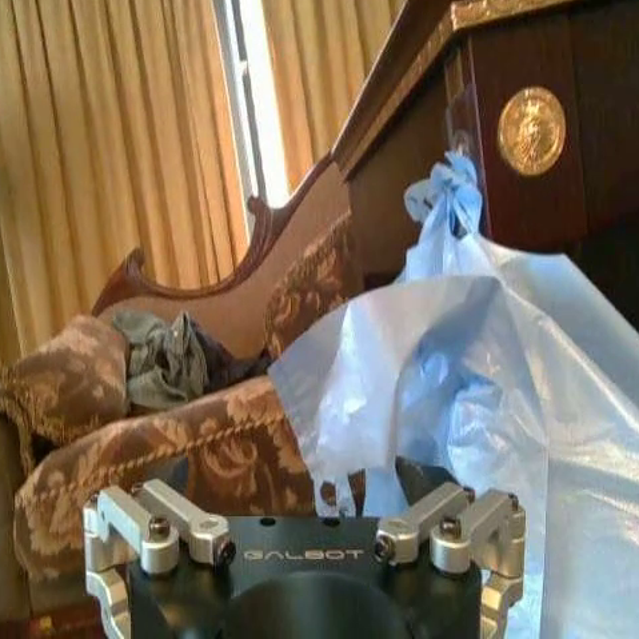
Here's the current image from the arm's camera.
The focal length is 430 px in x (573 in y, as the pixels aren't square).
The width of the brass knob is 4.4 centimetres.
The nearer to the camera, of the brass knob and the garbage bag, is the garbage bag.
